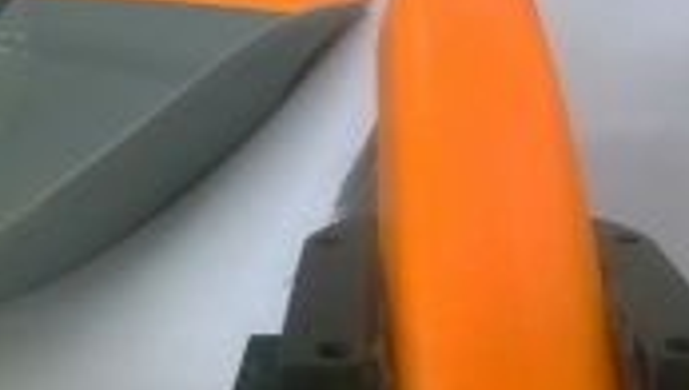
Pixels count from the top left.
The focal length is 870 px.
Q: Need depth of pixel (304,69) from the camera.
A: 22.3 cm
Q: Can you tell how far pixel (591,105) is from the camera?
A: 16.9 cm
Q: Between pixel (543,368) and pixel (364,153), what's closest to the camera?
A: pixel (543,368)
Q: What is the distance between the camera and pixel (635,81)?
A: 16.7 cm
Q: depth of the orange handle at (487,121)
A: 9.1 cm
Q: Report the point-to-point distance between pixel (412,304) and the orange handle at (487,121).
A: 2.2 cm
